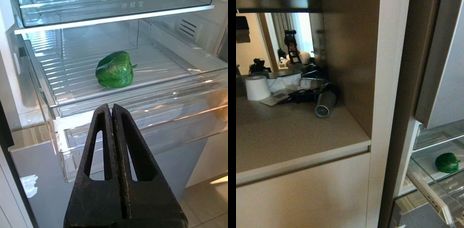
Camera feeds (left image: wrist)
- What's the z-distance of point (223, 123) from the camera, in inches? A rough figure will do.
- The depth is 18 inches.
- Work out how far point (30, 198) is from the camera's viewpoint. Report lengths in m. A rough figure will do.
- I'd say 0.60 meters.
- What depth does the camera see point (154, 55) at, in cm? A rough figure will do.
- Somewhere near 72 centimeters.
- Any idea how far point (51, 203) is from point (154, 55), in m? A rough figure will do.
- Roughly 0.54 meters in a straight line.
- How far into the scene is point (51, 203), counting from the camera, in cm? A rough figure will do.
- 65 centimeters or so.
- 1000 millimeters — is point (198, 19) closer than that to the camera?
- yes
